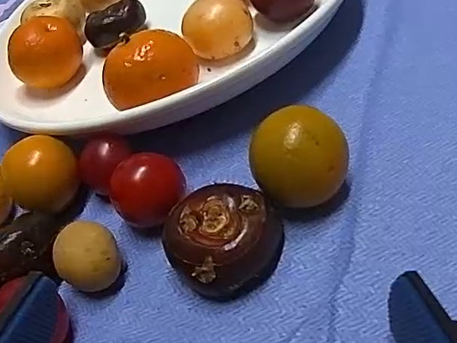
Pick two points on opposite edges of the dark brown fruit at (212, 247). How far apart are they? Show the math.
Physical span ≈ 3.9 cm
Endpoints: (180, 274), (267, 203)
Span in pixels = sqrt((267 - 180)^2 + (274 - 203)^2) = 112 px
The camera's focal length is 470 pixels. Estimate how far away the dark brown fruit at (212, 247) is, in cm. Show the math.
Distance = focal length * physical span / span in pixels = 470 * 3.9 / 112 = 16.4 cm
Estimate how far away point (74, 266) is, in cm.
16.6
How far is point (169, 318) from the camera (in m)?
0.162
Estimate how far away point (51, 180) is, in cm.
19.5
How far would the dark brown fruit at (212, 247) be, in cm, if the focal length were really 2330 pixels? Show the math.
Distance = focal length * physical span / span in pixels = 2330 * 3.9 / 112 = 81.1 cm
